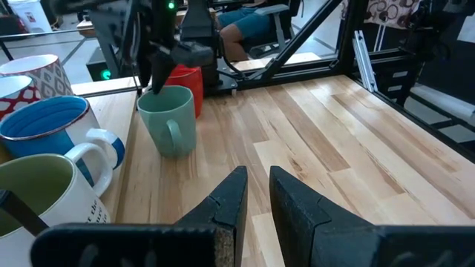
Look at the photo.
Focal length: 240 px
How far is the red-rimmed mug near (40, 67) from the fingertips, broken down into sideways, up-down and forward-back?
=> Left by 32.3 centimetres, up by 2.9 centimetres, forward by 28.9 centimetres
What's the distance between the gripper's fingertips and the red mug near (20, 93)?
=> Around 36.3 centimetres
How far forward, along the gripper's axis, is the green mug near (174, 137) from the tips of the jaws?
=> Around 25.5 centimetres
